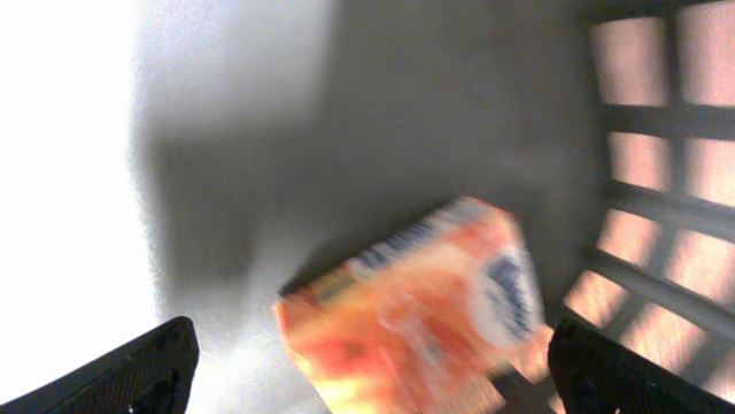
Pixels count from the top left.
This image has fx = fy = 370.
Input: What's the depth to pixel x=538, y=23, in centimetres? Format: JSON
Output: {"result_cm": 11.2}
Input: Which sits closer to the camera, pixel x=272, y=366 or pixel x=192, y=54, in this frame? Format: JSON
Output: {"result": "pixel x=192, y=54"}
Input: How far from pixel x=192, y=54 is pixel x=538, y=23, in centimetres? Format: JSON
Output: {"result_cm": 9.8}
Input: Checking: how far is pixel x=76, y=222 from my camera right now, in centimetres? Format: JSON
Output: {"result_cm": 9.1}
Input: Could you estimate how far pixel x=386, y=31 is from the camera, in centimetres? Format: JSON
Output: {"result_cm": 10.1}
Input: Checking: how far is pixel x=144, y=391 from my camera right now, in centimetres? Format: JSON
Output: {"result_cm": 7.8}
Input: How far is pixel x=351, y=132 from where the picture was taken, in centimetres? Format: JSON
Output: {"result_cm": 10.7}
